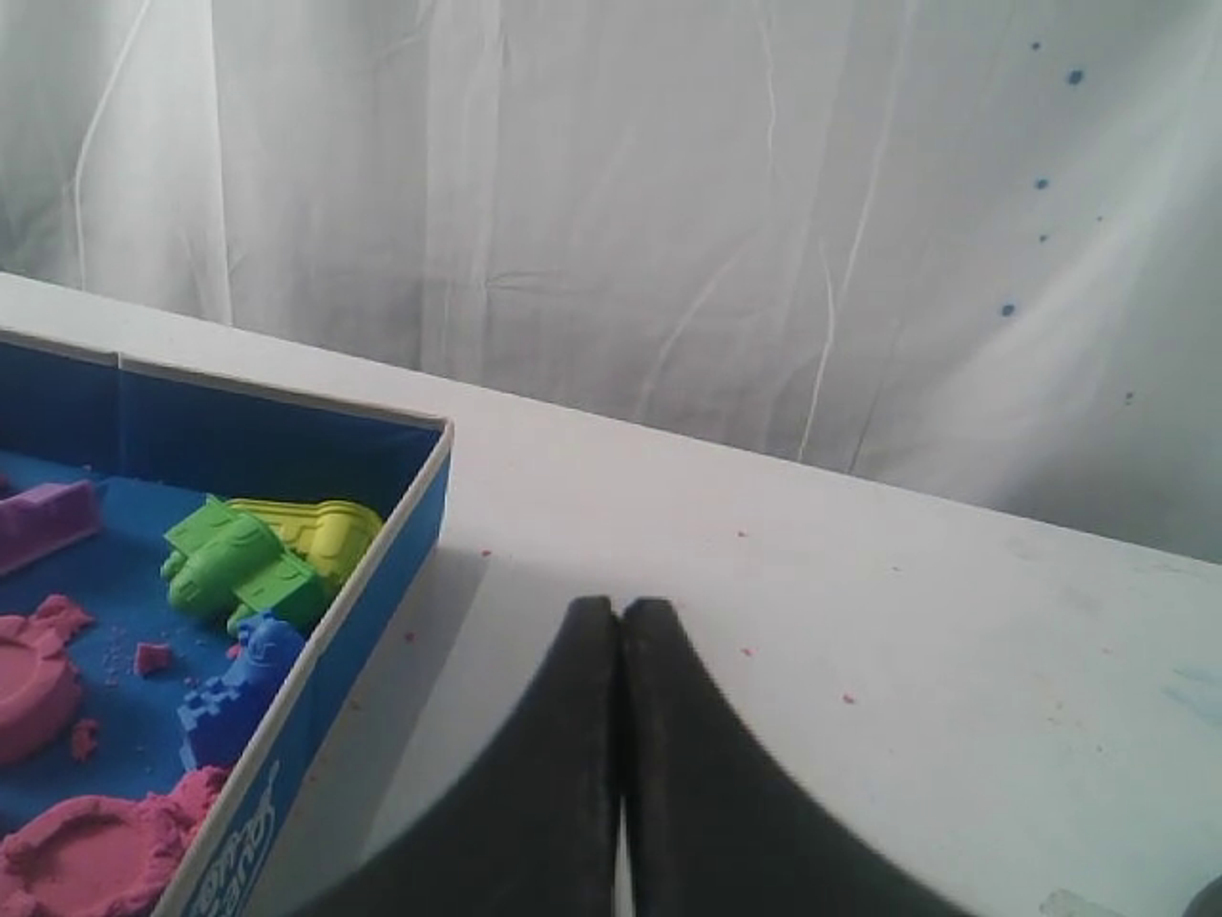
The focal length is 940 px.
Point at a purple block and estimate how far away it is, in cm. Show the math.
Pixel: (48, 516)
Edges: (30, 490), (55, 550)
Apparent span = √((55 − 30)² + (550 − 490)²) = 65 px
Real span ≈ 3.6 cm
Depth = focal length × real span / apparent span = 940 × 3.6 / 65 = 52.1 cm
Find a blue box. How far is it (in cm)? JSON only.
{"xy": [100, 415], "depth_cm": 58.8}
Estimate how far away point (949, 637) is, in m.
0.635
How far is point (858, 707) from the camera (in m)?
0.549
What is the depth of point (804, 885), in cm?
6.2
